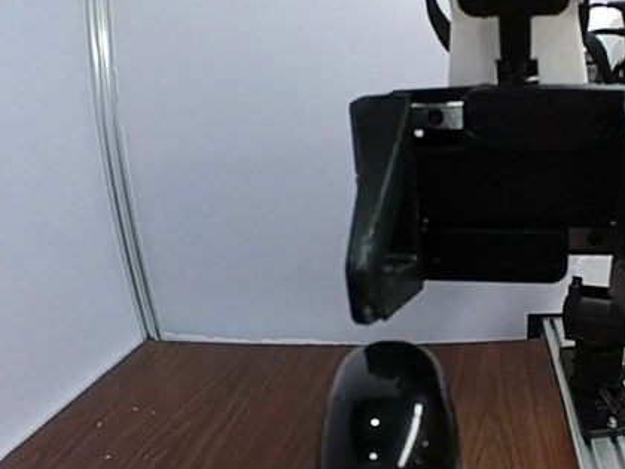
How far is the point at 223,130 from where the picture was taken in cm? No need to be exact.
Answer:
82 cm
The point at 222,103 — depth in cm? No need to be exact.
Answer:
81 cm
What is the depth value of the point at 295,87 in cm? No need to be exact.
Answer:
76 cm
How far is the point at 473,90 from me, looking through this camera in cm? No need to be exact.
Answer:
14 cm
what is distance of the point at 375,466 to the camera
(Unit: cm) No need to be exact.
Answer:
6 cm
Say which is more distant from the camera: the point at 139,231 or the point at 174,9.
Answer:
The point at 139,231
